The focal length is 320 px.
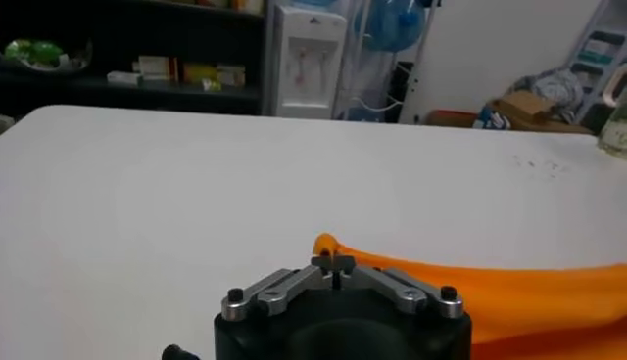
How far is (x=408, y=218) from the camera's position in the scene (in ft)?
1.342

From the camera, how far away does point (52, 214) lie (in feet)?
1.078

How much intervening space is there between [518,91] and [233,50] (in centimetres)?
186.3

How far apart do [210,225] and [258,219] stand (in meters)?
0.052

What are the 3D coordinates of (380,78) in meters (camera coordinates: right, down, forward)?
(0.414, -0.659, 1.995)

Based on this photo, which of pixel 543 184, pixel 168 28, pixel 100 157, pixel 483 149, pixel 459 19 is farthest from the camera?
pixel 459 19

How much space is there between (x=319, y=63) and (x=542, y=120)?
1502 millimetres

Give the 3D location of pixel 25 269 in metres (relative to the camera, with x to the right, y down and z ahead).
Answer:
(-0.245, 0.072, 0.273)

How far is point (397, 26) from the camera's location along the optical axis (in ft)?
4.655

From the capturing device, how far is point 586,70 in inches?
84.94

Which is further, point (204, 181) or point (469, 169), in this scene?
point (469, 169)

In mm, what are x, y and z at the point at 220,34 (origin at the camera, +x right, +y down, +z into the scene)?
(-481, -779, 1665)

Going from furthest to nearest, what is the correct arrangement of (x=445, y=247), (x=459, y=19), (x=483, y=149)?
(x=459, y=19)
(x=483, y=149)
(x=445, y=247)

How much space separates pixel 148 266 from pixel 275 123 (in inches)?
14.12

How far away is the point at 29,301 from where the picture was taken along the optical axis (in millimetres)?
250

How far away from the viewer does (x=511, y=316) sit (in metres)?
0.249

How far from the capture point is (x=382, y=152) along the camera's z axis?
556mm

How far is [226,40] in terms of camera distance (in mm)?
1684

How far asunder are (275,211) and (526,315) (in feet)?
0.852

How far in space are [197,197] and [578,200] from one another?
0.579 meters

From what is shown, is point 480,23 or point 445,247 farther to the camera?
point 480,23

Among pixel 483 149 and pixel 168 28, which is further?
pixel 168 28

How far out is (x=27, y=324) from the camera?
9.30 inches
